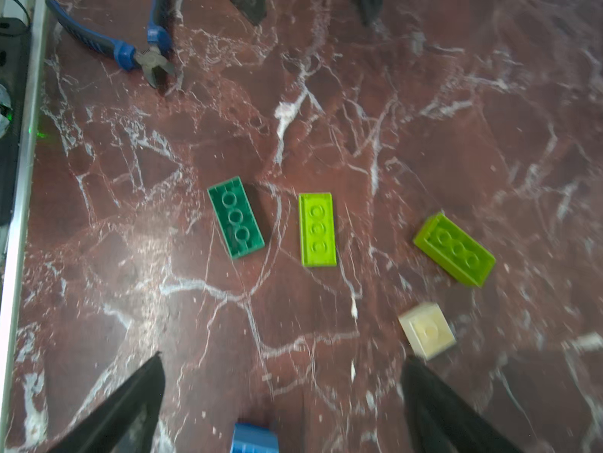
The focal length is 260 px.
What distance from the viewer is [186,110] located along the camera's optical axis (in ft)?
0.84

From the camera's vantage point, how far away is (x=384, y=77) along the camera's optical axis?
30.0cm

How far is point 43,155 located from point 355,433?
0.38 meters

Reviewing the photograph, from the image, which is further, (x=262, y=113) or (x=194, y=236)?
(x=262, y=113)

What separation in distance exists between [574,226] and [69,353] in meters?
0.52

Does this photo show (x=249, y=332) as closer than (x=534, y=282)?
Yes

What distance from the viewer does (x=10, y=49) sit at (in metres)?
0.23

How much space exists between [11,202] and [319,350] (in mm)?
314

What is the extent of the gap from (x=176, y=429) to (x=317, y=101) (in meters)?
0.32

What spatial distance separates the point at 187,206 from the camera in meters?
0.24

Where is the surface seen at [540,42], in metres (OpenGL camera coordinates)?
(0.295, 0.213, -0.342)

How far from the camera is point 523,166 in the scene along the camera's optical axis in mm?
308

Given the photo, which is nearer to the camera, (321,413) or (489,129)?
(321,413)

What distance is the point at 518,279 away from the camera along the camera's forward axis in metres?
0.29

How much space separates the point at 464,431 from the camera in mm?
68

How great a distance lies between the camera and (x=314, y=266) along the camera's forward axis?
0.836ft

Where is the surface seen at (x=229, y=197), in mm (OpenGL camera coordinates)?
(-68, 25, -232)
